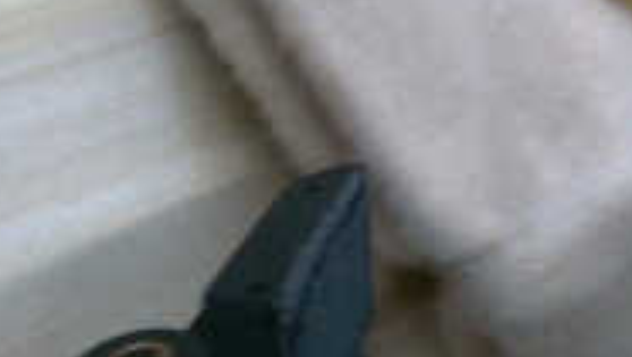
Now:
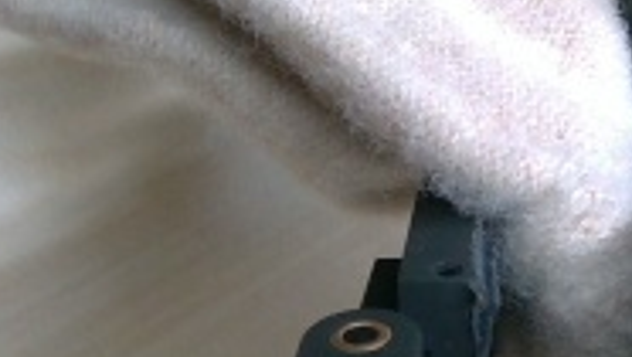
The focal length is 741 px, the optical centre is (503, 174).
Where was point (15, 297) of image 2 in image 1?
[25, 53]
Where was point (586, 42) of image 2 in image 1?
moved
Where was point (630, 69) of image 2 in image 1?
moved
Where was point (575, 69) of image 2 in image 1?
moved
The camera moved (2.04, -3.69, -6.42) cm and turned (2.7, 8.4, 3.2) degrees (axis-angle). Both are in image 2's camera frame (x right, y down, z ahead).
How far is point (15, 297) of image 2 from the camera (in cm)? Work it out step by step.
Match in image 1: (25, 53)
Lens distortion: small
With the camera's turn undone = (25, 53) rotated by (-2.7, -8.4, -3.2) degrees = (-148, 110)
Parallax in y = 110 - 297 = -187 px
Pixels from centre = 110 - 174 = -64 px
Depth = (focal length · move down - pixels from centre · move ahead) / parallax = (741 · (-3.69) - (-64) · (-6.42)) / (-187) = (-2734.29 - 410.88) / (-187) = -3145.17 / (-187) = 16.8 cm
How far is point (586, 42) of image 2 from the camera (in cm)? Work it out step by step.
Match in image 1: it moved, so can't triangulate
Depth ≈ 10.2 cm
